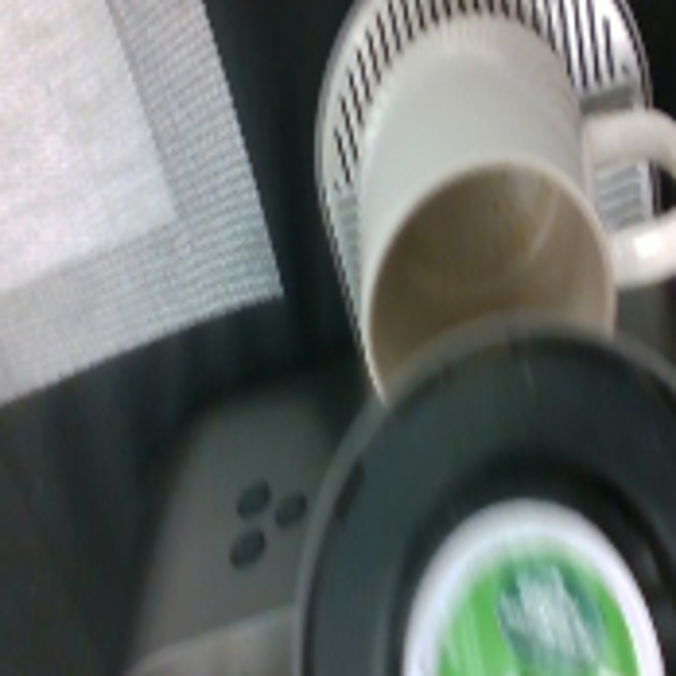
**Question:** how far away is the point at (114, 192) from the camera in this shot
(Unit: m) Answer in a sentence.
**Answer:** From the lens, the point at (114, 192) is about 0.472 m away.

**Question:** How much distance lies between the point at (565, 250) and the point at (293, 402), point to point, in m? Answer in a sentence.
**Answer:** Measured point to point, the point at (565, 250) and the point at (293, 402) are 0.145 m apart.

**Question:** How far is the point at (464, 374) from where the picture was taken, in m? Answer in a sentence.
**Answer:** In this image, the depth of the point at (464, 374) is roughly 0.201 m.

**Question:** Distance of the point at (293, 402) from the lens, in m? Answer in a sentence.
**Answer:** As far as I can tell, the point at (293, 402) is 0.473 m from the camera.

